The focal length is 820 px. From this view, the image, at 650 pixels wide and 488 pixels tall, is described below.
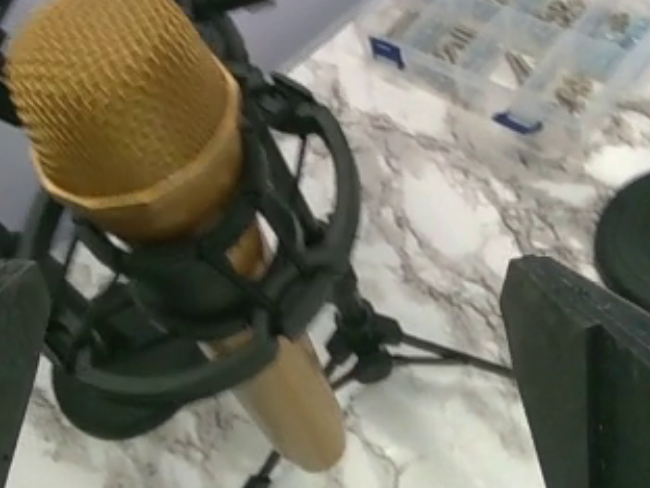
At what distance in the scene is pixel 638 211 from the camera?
0.50 meters

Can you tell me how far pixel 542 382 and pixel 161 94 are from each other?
0.300 ft

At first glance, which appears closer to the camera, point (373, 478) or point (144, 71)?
point (144, 71)

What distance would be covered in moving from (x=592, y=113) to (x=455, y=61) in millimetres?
102

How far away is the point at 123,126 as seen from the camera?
0.17 meters

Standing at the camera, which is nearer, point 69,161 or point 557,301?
point 557,301

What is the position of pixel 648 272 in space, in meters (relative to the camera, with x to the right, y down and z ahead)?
(0.188, 0.016, 0.481)

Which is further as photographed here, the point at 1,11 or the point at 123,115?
the point at 1,11

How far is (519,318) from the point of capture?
0.462 feet

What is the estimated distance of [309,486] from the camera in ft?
1.59

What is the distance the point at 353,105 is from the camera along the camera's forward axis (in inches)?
24.69

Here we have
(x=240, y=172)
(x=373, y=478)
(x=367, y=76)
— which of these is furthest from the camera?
(x=367, y=76)

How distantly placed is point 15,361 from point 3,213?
52.7 centimetres

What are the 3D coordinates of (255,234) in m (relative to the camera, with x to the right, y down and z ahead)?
(-0.018, -0.003, 0.209)

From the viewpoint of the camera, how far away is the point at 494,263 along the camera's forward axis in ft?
1.73

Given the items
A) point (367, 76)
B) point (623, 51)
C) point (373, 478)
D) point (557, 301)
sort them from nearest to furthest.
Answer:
1. point (557, 301)
2. point (373, 478)
3. point (623, 51)
4. point (367, 76)

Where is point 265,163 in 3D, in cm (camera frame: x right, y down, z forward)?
(-1.5, -2.0, 20.5)

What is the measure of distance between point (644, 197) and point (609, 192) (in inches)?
1.20

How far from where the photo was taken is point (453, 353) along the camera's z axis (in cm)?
50.1

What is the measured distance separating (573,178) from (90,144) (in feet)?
1.42

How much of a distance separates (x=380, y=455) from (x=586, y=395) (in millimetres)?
389

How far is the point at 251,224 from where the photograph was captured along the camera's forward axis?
201mm

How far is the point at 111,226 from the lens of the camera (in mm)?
186
